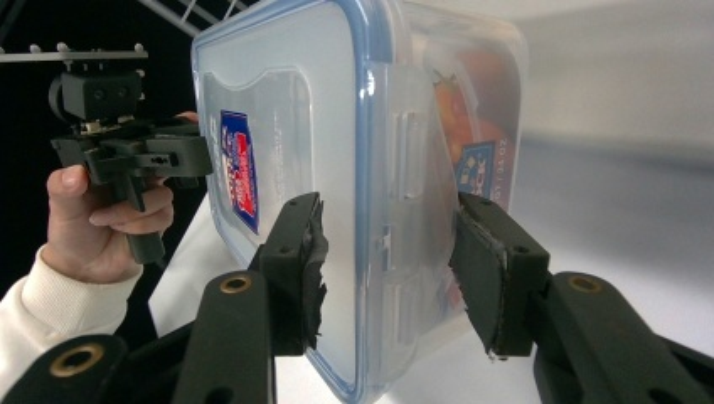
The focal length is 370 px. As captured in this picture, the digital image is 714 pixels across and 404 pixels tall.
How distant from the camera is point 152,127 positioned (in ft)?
0.927

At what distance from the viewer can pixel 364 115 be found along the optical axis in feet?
0.252

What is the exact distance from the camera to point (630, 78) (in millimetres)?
158

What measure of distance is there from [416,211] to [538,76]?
0.497 ft

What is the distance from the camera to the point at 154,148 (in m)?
0.221

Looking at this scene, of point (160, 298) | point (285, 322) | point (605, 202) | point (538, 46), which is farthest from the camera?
point (160, 298)

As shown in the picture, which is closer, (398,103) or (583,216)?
(398,103)

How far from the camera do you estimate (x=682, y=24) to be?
153mm

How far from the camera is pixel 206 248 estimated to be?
1.406 feet

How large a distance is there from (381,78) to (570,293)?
5.4 centimetres

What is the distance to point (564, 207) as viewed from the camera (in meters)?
0.164

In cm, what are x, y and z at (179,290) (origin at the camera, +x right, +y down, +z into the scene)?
(-21.1, 10.6, 43.4)

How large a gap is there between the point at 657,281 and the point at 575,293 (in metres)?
0.096

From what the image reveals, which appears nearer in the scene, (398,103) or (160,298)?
(398,103)

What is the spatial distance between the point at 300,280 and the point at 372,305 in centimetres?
2.3

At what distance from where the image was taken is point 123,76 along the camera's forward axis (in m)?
0.280

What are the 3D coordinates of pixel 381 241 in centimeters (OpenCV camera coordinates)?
(0.6, 0.9, 8.3)
